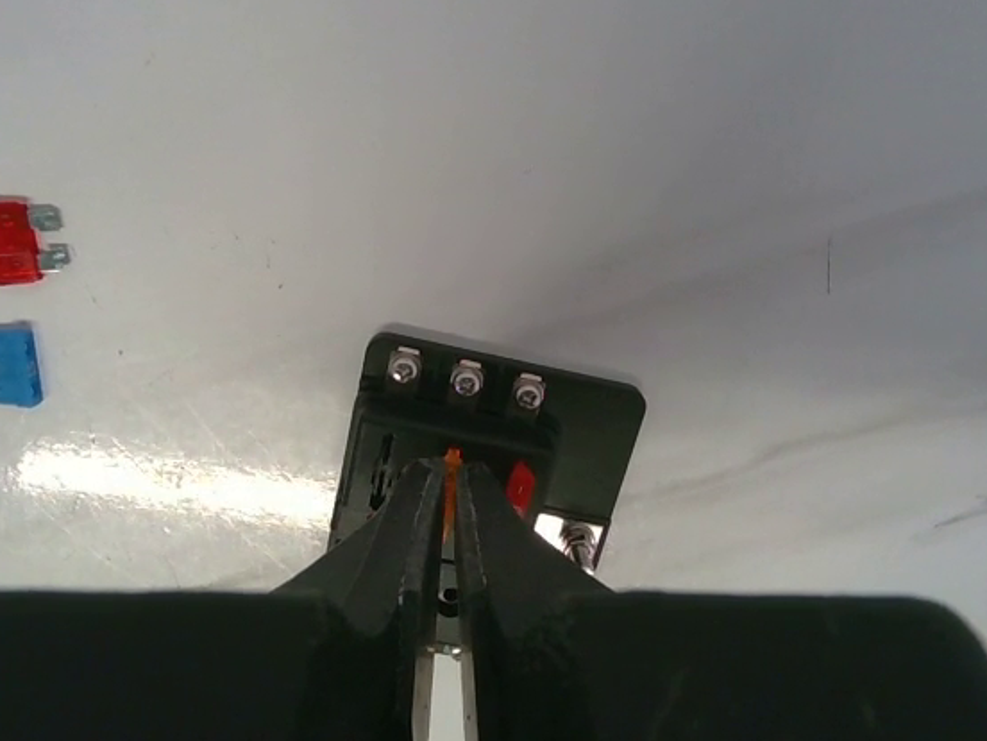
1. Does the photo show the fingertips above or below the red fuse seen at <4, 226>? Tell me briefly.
In the photo, the fingertips are below the red fuse seen at <4, 226>.
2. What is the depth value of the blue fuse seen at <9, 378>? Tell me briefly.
Depth: 172 mm.
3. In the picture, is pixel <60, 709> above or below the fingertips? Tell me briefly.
In the picture, pixel <60, 709> is below the fingertips.
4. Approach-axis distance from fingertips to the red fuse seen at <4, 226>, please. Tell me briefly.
The red fuse seen at <4, 226>: 51 mm.
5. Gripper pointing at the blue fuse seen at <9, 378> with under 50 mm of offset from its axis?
no
